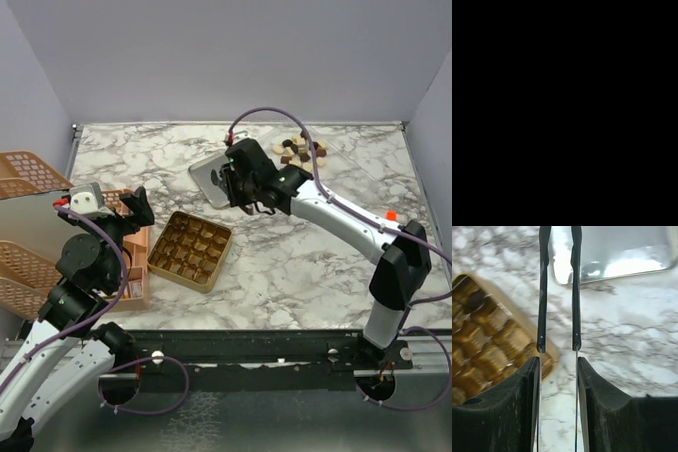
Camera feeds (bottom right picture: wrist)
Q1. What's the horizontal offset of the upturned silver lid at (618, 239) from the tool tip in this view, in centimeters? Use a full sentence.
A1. Lining my fingers up with the upturned silver lid at (618, 239) takes a sideways move of 8.3 cm to the right.

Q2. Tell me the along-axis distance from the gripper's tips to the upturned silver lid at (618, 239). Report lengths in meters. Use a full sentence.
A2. Only counting the approach direction, the upturned silver lid at (618, 239) is forward of the fingertip plane by 0.224 m.

